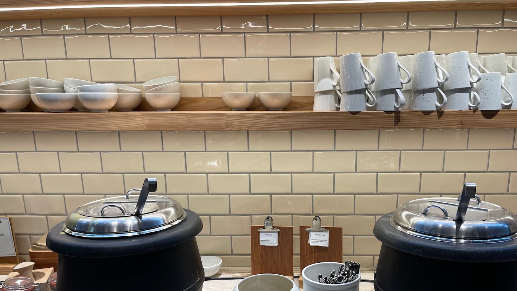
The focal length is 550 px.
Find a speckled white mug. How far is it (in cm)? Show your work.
Location: (354, 73)
Opposite edges: (349, 53), (358, 89)
Size in the image = √((358 − 349)² + (89 − 53)²) = 37 px
True size ≈ 10.2 cm
Depth = focal length × true size / size in the image = 550 × 10.2 / 37 = 151.6 cm
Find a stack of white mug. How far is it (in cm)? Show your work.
Location: (427, 82)
Opposite edges: (427, 51), (428, 110)
Size in the image = √((428 − 427)² + (110 − 51)²) = 59 px
True size ≈ 16.3 cm
Depth = focal length × true size / size in the image = 550 × 16.3 / 59 = 151.9 cm
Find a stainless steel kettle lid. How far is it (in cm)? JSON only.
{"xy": [457, 218], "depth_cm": 125.5}
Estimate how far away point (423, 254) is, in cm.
122.7
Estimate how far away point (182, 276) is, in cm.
135.4
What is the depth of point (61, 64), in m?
1.699
